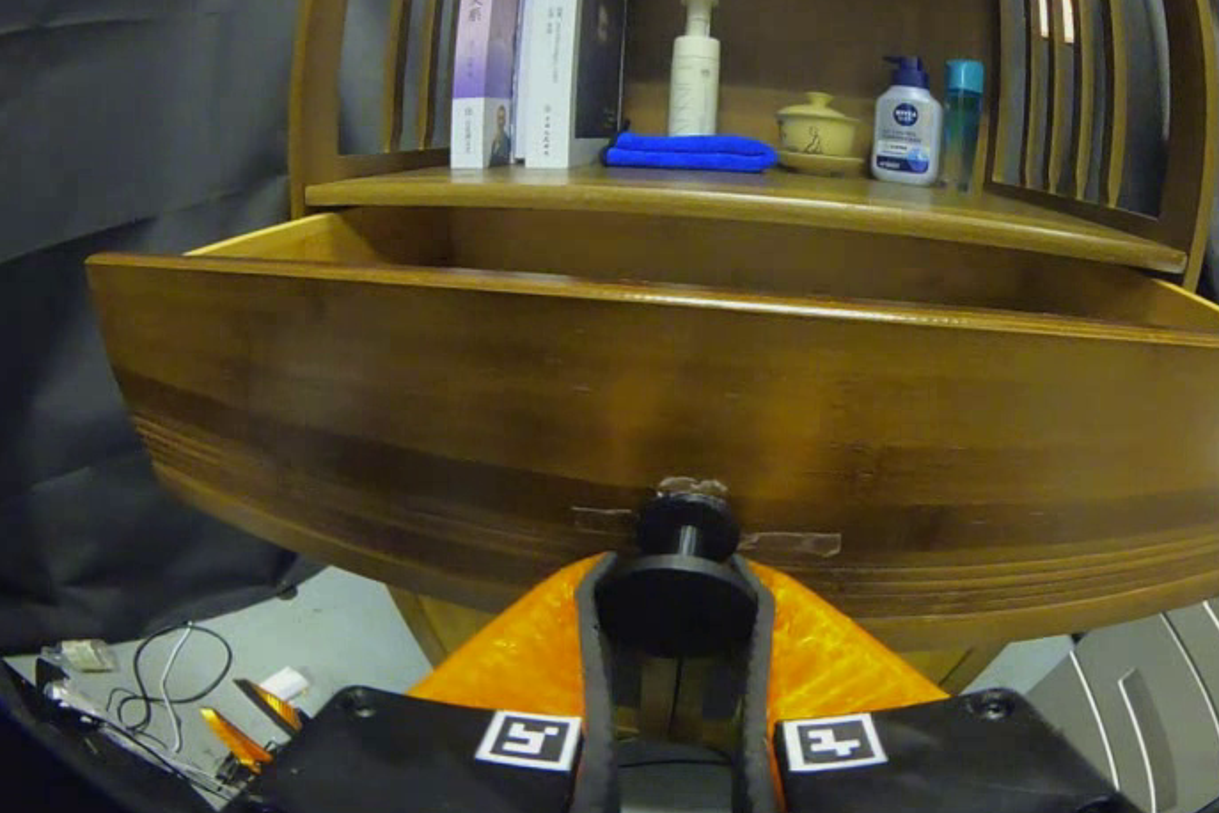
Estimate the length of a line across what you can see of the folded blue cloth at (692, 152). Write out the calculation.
Real span ~ 13.8 cm
Opposite edges: (604, 150), (776, 155)
Apparent span = sqrt((776 - 604)**2 + (155 - 150)**2) = 172 px
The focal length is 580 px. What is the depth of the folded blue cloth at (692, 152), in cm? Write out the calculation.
Distance = focal length * real span / apparent span = 580 * 13.8 / 172 = 46.5 cm
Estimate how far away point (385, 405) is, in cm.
14.8
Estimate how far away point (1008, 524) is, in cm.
14.5
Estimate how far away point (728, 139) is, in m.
0.449
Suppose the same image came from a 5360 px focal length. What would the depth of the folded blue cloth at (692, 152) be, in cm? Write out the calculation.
Distance = focal length * real span / apparent span = 5360 * 13.8 / 172 = 430.0 cm
